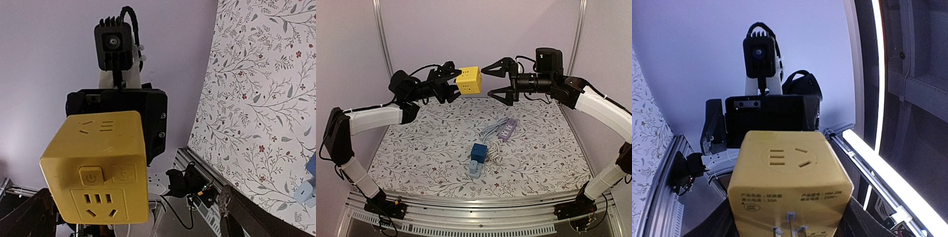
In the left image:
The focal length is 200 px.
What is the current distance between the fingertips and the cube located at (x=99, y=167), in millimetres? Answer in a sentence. The cube located at (x=99, y=167) lies roughly 26mm from the fingertips.
